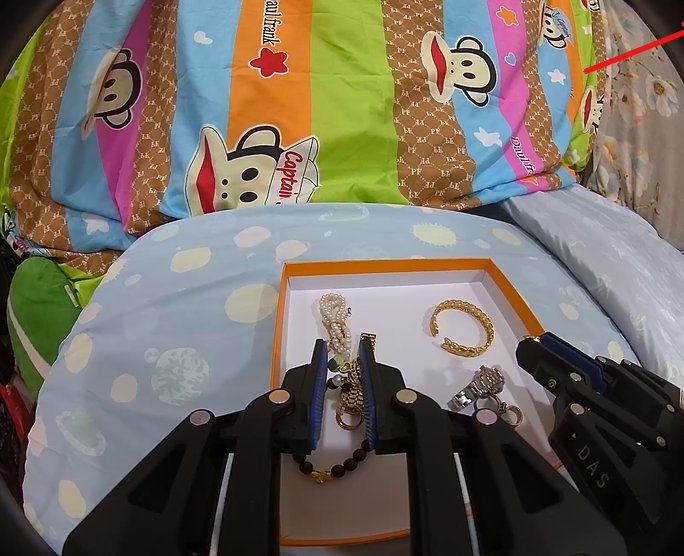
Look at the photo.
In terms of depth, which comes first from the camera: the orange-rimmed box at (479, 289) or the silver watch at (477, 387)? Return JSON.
{"result": "silver watch"}
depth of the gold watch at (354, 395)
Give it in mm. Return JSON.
{"result_mm": 154}
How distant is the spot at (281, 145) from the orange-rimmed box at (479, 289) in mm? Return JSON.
{"result_mm": 337}
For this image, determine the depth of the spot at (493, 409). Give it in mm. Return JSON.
{"result_mm": 147}
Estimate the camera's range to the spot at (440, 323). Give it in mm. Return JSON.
{"result_mm": 211}
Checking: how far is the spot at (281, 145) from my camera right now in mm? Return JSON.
{"result_mm": 360}
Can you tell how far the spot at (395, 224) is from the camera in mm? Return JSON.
{"result_mm": 346}
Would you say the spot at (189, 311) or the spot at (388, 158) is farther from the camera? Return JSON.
{"result": "spot at (388, 158)"}
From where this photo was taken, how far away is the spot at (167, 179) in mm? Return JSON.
{"result_mm": 342}
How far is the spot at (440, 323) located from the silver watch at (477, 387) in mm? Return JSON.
{"result_mm": 73}
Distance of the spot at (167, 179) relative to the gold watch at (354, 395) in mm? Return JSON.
{"result_mm": 422}
